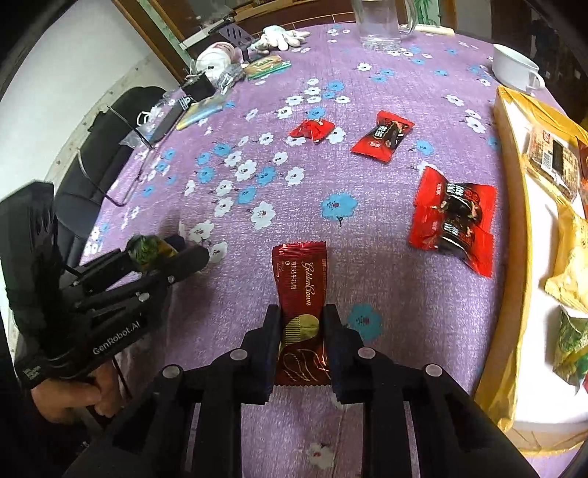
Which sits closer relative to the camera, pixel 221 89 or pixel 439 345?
pixel 439 345

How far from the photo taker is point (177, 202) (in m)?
0.240

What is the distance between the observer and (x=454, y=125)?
165 mm

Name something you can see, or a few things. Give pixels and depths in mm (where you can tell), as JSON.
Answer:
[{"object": "green packet", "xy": [145, 250], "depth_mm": 133}, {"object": "yellow-rimmed tray", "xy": [509, 147]}, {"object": "dark red wafer bar", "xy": [300, 272], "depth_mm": 132}]

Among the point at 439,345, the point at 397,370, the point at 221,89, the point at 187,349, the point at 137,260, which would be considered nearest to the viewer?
the point at 397,370

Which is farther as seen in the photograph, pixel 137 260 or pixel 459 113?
pixel 459 113

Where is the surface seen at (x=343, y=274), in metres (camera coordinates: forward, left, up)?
(0.150, -0.030, -0.014)

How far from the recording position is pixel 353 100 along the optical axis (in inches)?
8.55

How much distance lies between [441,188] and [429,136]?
0.073 m

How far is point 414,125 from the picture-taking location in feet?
0.587

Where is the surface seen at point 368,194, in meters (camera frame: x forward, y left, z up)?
(0.166, -0.053, 0.046)

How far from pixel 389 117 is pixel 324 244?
0.147 metres

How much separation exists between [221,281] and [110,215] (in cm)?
33.9

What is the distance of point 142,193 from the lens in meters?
0.287

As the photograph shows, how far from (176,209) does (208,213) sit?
0.199 ft

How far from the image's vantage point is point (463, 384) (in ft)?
0.315

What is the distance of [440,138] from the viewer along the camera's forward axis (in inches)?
6.50

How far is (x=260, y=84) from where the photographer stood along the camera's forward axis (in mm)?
299
